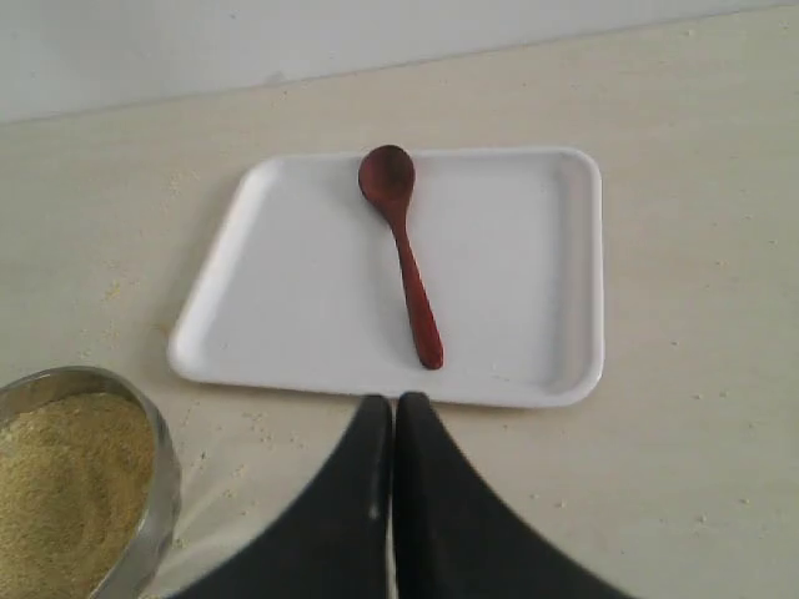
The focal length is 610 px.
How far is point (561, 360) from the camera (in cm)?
34.0
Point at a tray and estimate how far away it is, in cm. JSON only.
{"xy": [295, 306], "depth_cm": 40.2}
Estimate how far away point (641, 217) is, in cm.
39.0
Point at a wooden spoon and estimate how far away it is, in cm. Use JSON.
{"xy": [387, 174], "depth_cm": 43.9}
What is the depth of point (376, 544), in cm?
7.0
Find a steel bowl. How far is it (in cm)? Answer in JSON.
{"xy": [43, 387], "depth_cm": 33.1}
